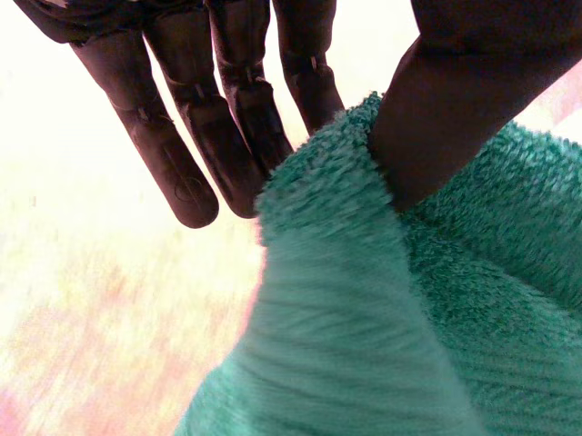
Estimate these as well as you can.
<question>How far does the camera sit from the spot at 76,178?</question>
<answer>0.526 m</answer>
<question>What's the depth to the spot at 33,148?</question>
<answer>0.515 m</answer>
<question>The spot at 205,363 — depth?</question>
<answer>0.538 m</answer>
